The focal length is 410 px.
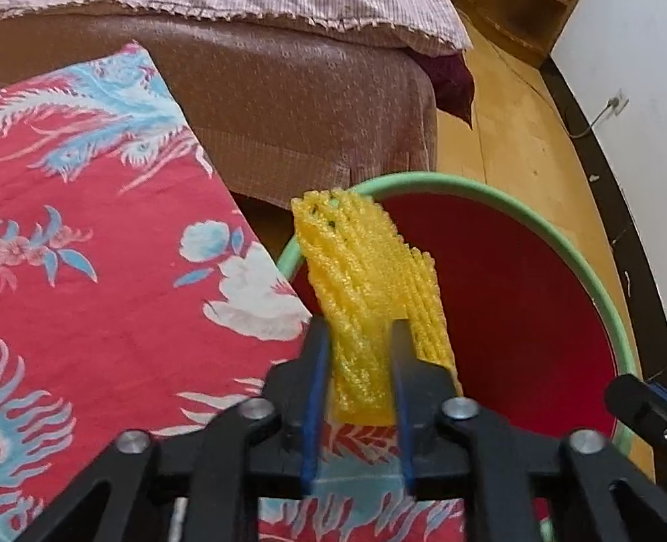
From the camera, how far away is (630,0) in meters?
1.082

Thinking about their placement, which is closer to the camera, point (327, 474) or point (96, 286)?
point (327, 474)

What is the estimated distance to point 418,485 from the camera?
0.222 ft

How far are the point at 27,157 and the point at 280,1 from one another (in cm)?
47.2

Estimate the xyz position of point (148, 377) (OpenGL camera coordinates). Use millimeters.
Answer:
(-72, -43, -146)

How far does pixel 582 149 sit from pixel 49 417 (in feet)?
5.845

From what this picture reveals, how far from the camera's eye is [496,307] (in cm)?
33.1

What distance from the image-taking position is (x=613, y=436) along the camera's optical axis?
7.56 inches

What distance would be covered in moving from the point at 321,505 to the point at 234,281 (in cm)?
10.0

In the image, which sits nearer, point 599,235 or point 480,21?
point 599,235

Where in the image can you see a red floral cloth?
(3,317)

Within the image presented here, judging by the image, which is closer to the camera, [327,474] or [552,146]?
[327,474]

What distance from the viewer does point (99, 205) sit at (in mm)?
184

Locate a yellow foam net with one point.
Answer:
[371,264]

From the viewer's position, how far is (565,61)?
5.283ft

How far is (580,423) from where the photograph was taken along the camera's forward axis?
0.790ft

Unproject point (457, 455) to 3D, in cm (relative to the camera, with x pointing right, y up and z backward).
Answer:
(2.3, -3.6, -7.1)

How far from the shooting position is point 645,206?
100.6 centimetres

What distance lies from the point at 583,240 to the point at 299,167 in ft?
3.173
